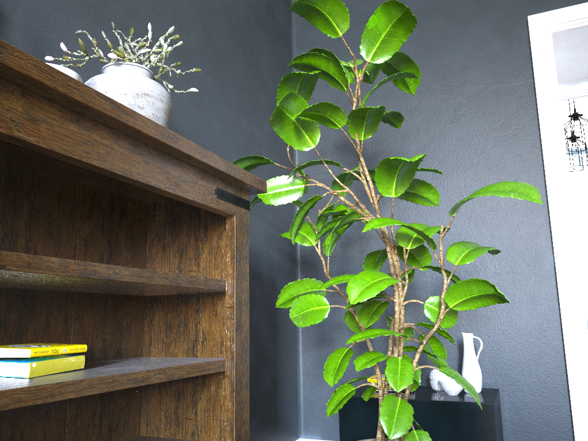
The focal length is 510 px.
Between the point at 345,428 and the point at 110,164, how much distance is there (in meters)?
1.65

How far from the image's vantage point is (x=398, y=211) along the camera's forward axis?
9.28 ft

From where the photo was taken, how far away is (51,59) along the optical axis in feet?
4.39

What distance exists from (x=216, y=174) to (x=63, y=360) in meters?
0.61

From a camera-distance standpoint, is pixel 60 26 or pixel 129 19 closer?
pixel 60 26

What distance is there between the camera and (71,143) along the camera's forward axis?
3.23 ft

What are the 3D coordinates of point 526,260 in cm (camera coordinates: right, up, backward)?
(116, -16, -253)

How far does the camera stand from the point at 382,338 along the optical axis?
2.75 meters

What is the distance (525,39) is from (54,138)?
2.56 metres

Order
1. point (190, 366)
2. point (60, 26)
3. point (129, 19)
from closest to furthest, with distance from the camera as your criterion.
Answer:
point (190, 366), point (60, 26), point (129, 19)

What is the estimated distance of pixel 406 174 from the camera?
172 centimetres

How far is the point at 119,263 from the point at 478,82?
7.01 ft

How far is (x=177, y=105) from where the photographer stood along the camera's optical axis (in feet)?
6.72

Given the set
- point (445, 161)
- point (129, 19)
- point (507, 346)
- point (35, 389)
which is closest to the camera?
point (35, 389)

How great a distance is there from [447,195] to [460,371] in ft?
2.99

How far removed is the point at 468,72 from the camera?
2794 mm

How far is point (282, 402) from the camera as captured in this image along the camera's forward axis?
2678 mm

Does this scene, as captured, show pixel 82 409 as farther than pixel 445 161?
No

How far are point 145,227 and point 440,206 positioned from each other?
164cm

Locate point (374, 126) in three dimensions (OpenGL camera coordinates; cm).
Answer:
(28, 36, -180)

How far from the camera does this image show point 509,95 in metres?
2.69

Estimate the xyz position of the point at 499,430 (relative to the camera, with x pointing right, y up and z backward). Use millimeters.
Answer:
(859, -846, -2129)

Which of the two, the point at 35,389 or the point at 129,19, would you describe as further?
the point at 129,19
